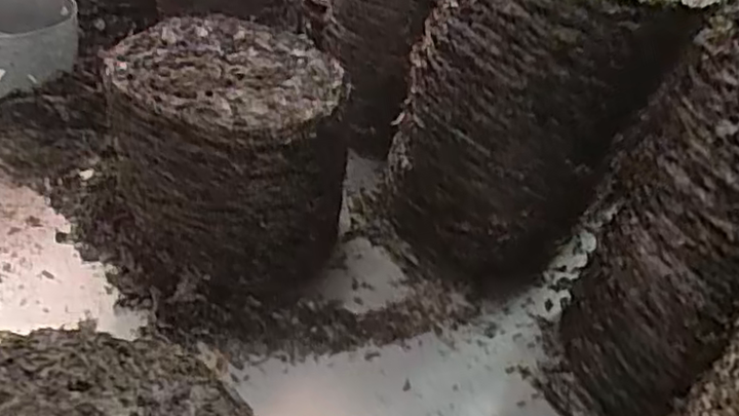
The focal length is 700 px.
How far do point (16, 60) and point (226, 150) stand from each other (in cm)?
40.0

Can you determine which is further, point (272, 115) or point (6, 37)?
point (6, 37)

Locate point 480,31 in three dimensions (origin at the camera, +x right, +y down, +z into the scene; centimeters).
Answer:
(8.9, -14.3, 57.1)

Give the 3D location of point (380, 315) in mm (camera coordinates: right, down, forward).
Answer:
(7, 94, 628)

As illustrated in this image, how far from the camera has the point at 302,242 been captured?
0.605 metres

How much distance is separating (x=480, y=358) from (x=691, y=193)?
0.760 feet

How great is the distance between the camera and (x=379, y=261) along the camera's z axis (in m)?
0.698

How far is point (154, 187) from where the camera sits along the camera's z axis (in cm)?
55.1

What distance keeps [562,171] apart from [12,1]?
686mm

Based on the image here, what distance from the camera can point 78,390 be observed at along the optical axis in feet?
1.219

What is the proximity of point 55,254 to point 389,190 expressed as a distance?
0.333 meters

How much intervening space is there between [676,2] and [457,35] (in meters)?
0.159

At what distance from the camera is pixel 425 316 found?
64.8cm

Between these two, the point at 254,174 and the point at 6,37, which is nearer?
the point at 254,174

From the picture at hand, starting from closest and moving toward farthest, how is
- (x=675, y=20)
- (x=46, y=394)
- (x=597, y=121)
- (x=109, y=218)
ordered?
(x=46, y=394) → (x=675, y=20) → (x=597, y=121) → (x=109, y=218)

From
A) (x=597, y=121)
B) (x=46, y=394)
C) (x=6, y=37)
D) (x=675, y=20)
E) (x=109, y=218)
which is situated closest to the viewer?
(x=46, y=394)

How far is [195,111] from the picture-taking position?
1.633 feet

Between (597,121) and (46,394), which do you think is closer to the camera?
(46,394)

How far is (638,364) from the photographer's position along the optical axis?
561 mm

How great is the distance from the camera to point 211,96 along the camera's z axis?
0.516 meters

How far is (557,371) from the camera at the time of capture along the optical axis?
63.1 centimetres

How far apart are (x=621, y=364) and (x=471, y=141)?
8.27 inches

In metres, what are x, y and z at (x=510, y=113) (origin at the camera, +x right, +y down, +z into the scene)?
(0.113, -0.078, 0.585)
